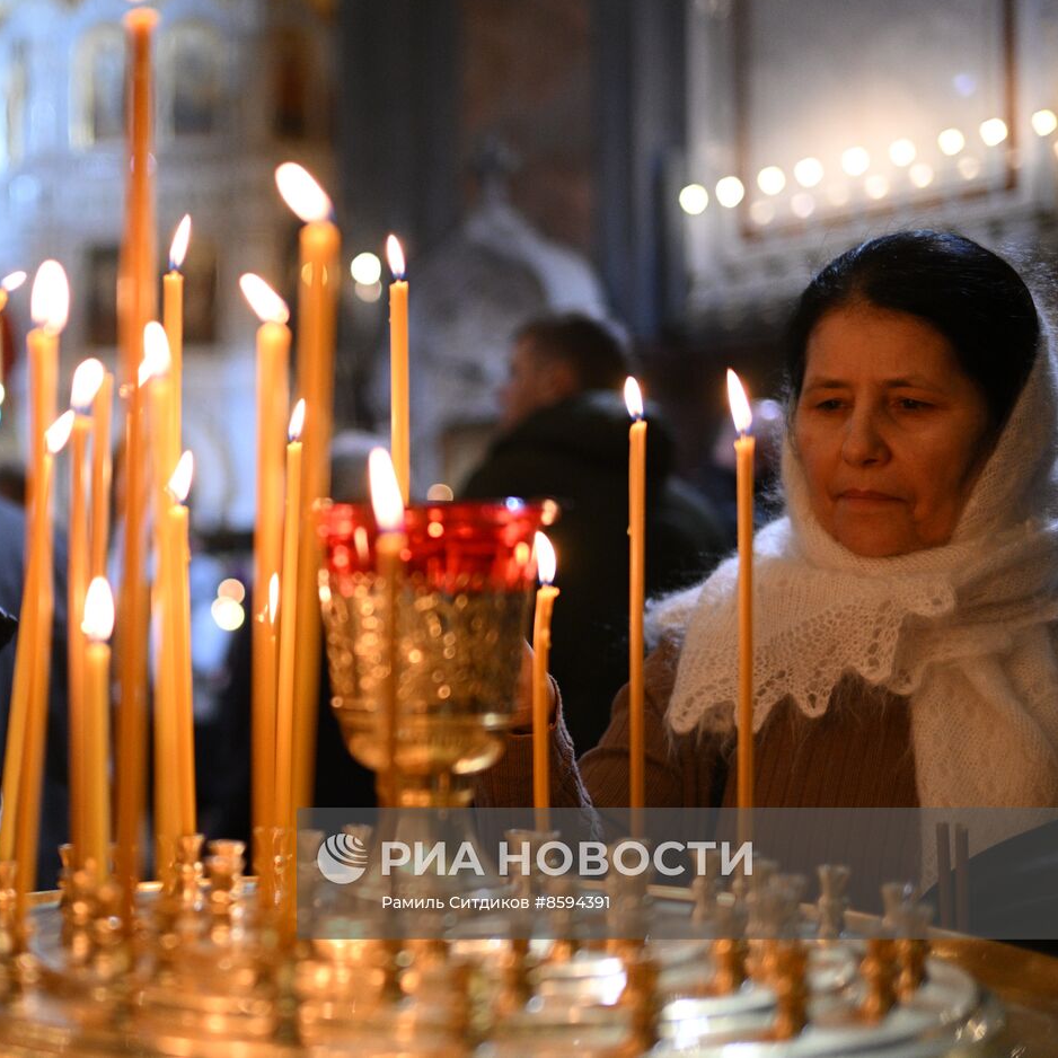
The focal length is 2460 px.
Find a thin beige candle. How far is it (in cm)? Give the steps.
Position in the image: (317, 441)
Opposite edges: (308, 801), (313, 181)
Apparent span = √((313 − 308)² + (801 − 181)²) = 620 px
Real span ≈ 29.1 cm
Depth = focal length × real span / apparent span = 2460 × 29.1 / 620 = 115.5 cm
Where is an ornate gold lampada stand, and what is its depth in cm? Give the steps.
Position in the image: (430, 638)
Opposite edges: (417, 805), (439, 503)
Apparent span = √((439 − 417)² + (805 − 503)²) = 303 px
Real span ≈ 14.1 cm
Depth = focal length × real span / apparent span = 2460 × 14.1 / 303 = 114.5 cm
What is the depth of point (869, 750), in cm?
178.4
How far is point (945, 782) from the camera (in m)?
1.722
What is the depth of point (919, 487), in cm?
178.6
